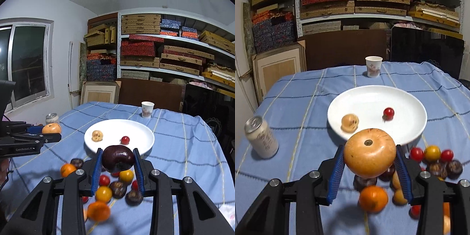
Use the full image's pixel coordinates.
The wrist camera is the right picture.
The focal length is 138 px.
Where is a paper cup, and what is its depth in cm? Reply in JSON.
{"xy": [374, 66], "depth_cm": 54.7}
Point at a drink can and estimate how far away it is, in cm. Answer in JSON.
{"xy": [260, 137], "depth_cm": 22.0}
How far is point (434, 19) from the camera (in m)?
1.11
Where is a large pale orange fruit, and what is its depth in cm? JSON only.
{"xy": [370, 152], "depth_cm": 9.9}
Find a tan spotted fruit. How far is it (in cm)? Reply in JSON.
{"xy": [349, 122], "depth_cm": 30.4}
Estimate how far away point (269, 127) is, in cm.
25.0
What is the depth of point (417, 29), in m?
1.14
